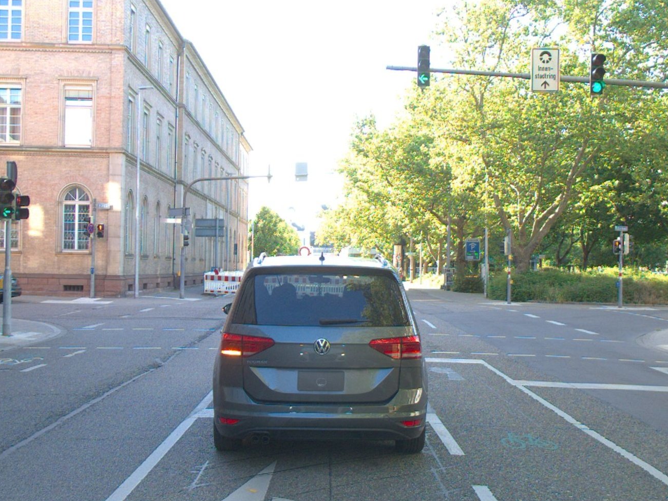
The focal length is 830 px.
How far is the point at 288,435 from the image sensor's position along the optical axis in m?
6.13

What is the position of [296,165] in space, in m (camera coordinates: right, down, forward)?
(-1.76, -3.81, 38.84)

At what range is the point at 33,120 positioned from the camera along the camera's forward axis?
1384 inches

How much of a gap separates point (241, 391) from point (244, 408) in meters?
0.19

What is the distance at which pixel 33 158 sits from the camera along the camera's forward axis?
3513 centimetres

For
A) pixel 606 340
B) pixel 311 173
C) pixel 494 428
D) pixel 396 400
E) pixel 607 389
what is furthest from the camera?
pixel 311 173

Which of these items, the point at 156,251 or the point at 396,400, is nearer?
the point at 396,400

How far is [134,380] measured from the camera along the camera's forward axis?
11307mm

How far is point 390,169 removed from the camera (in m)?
62.8

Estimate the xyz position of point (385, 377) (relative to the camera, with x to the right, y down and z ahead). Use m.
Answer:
(0.38, 0.90, 6.13)

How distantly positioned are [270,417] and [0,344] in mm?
11510

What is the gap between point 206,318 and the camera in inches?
925

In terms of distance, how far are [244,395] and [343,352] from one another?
793 millimetres

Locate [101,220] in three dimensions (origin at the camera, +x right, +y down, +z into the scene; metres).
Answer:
(-9.84, -1.20, 35.12)

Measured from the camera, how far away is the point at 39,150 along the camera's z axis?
35.0 m

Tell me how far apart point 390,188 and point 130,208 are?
30.4m

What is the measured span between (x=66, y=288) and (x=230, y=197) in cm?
3785

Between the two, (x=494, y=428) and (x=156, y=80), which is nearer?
(x=494, y=428)

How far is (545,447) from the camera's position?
7402mm

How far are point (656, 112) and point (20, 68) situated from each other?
1087 inches

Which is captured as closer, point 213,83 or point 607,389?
point 607,389

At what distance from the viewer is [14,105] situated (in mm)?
35361

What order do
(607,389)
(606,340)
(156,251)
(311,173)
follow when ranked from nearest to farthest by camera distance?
1. (607,389)
2. (606,340)
3. (311,173)
4. (156,251)
